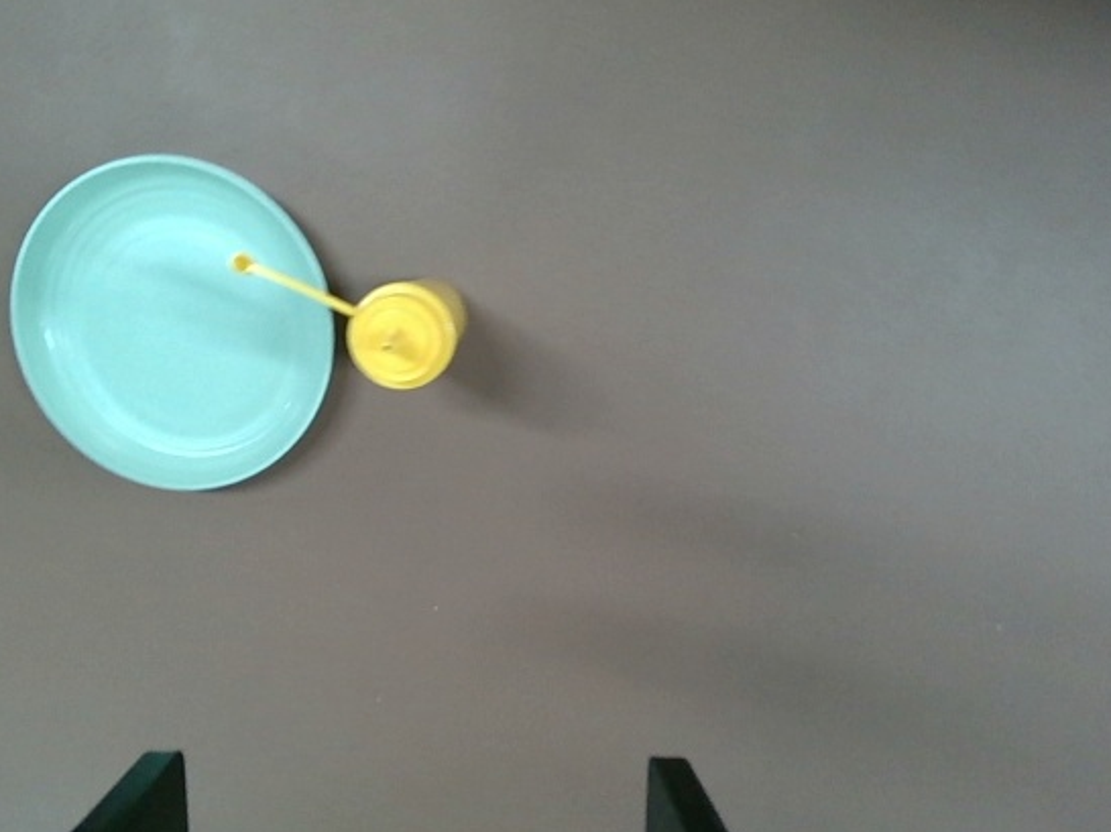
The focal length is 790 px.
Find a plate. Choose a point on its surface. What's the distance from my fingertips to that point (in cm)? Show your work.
Where the fingertips would meet: at (422, 774), depth ≈ 16.4 cm
Plate: at (178, 367), depth ≈ 49.6 cm
Forward = object depth - fingertip depth = 49.6 - 16.4 = 33.2 cm
Right of the fingertips ≈ -17.6 cm
Down from the fingertips ≈ -13.6 cm
Distance = √(forward² + right² + down²) = √(33.2² + (-17.6)² + (-13.6)²) = 40.0 cm
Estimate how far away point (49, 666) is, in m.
0.56
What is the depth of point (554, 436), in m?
0.50
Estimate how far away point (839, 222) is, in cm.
46.4
